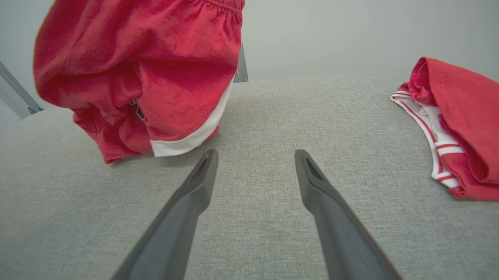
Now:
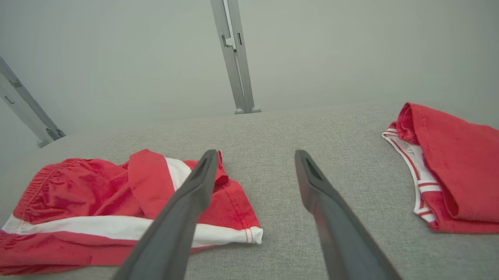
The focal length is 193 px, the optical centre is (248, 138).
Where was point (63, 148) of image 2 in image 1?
[36, 120]
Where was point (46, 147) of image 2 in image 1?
[20, 121]
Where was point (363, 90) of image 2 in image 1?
[365, 63]
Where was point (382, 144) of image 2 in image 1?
[391, 107]
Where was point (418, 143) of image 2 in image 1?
[434, 102]
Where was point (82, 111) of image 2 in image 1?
hidden
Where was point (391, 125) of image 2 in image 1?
[401, 87]
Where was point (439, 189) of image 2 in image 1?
[461, 150]
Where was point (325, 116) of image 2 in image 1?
[326, 81]
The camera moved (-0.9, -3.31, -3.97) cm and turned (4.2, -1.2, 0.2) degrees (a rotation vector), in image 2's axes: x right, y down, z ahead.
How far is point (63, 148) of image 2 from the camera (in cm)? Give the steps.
Match in image 1: (36, 120)
Lens distortion: too large to triangulate
Estimated depth ~ 47.5 cm
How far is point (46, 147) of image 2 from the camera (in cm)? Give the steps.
Match in image 1: (20, 121)
Lens distortion: too large to triangulate
Estimated depth ~ 51.3 cm
